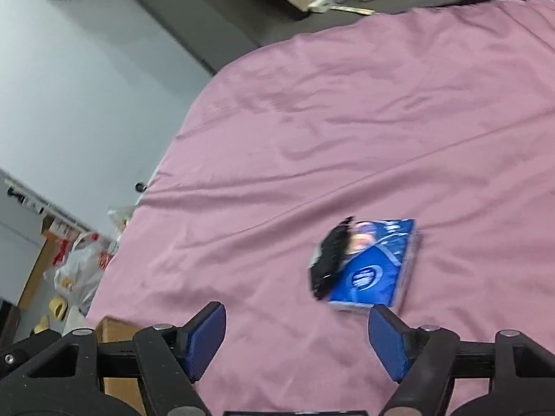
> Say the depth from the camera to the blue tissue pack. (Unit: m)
around 0.247 m
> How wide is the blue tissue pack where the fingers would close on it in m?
around 0.049 m
